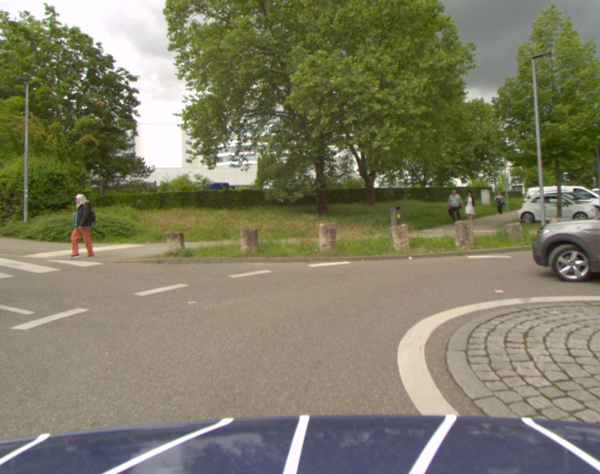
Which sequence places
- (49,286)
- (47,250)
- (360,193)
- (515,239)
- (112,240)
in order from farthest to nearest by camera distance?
(360,193) > (112,240) > (47,250) > (515,239) > (49,286)

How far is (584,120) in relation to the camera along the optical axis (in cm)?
1693

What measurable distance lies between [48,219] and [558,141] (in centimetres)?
2080

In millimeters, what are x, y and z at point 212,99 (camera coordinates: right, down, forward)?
(-4727, -7488, 23026)

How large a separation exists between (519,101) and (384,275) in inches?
546

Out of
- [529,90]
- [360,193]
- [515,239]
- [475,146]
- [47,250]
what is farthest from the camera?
[475,146]

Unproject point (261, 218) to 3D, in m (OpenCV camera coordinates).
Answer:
(-1.97, -1.02, 22.29)

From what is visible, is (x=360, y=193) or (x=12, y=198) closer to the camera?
(x=12, y=198)

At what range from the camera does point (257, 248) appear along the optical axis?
36.5 feet

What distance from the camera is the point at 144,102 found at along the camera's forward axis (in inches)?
1330

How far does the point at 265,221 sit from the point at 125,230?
6.46 m

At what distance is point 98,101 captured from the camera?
2827 cm

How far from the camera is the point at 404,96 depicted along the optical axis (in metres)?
16.8

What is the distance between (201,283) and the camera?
8.78 meters

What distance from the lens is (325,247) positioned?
36.2ft

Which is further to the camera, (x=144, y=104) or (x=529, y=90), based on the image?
(x=144, y=104)

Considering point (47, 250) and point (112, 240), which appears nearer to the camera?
point (47, 250)

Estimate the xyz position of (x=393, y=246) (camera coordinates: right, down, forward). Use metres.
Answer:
(2.48, 0.21, 11.44)

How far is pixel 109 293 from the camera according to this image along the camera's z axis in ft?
26.5

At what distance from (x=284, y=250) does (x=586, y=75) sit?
595 inches

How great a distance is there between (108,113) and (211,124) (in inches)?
382

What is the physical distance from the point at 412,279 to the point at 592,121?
13.6 meters

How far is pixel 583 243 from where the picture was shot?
7.05 metres
